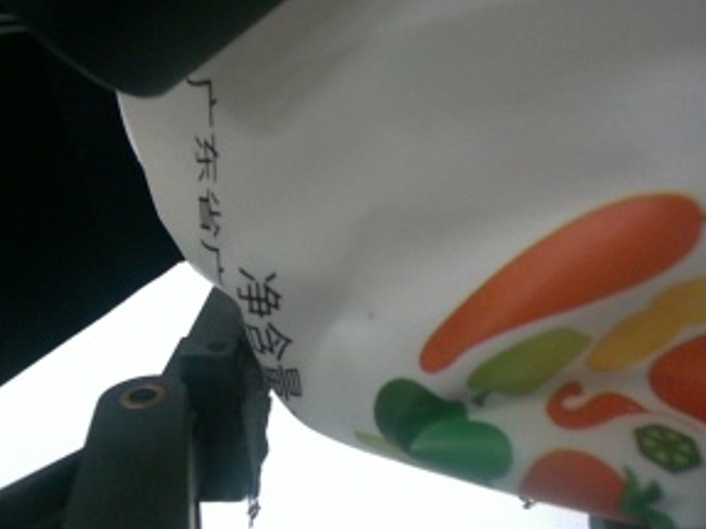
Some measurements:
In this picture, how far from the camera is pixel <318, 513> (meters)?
0.236 m
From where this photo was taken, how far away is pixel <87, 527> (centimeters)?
5.1 cm
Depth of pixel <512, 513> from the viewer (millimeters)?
218 mm
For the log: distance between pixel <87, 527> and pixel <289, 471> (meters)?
0.225 m
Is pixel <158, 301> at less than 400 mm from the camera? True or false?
False
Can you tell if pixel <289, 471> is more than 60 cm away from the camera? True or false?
False
